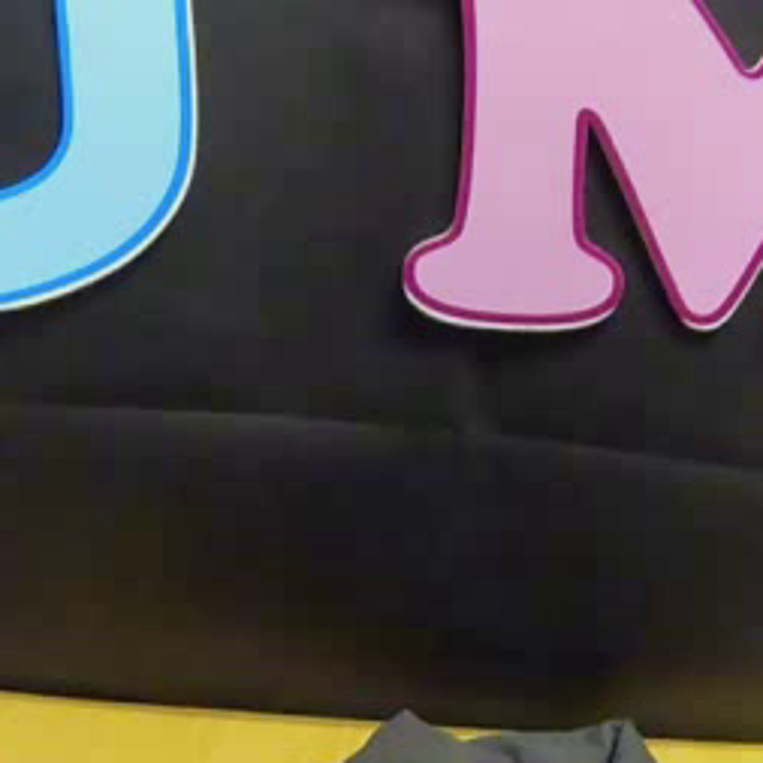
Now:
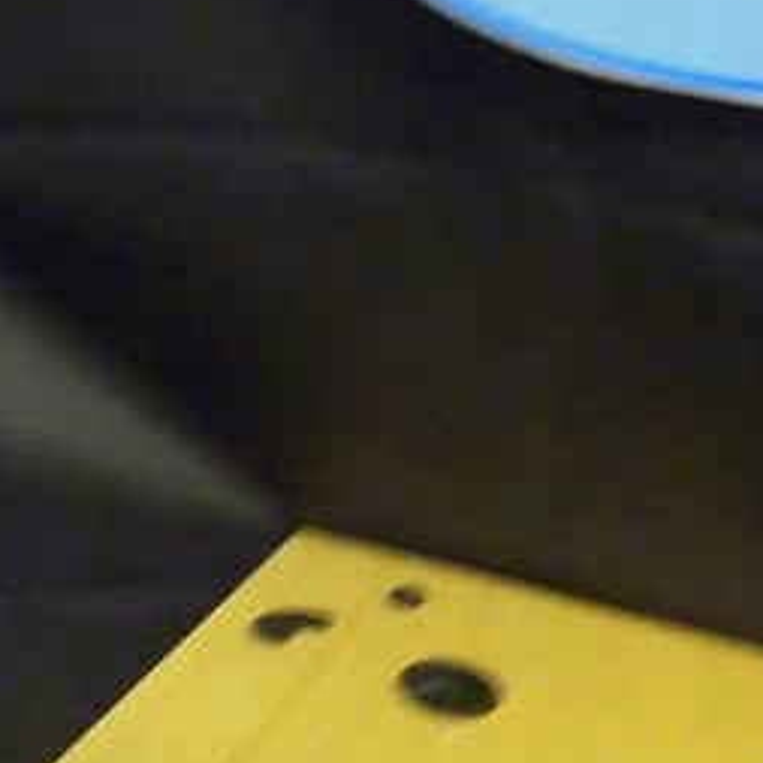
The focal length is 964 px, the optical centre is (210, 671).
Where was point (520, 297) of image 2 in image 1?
out of view
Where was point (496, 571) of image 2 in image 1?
[8, 687]
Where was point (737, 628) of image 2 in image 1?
[183, 696]
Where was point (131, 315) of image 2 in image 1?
out of view
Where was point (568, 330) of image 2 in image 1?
out of view
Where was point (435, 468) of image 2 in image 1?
out of view
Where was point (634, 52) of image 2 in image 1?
out of view
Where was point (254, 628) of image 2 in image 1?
out of view
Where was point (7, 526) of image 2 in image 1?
out of view
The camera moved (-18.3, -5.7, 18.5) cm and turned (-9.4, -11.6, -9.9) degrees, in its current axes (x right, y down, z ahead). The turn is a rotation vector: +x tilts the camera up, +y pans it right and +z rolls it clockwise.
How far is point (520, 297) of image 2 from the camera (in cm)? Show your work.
Match in image 1: out of view, so can't triangulate
Depth by eye ≈ 40.8 cm
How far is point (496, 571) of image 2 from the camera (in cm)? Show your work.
Match in image 1: (8, 687)
Lens distortion: too large to triangulate
Depth by eye ≈ 57.8 cm
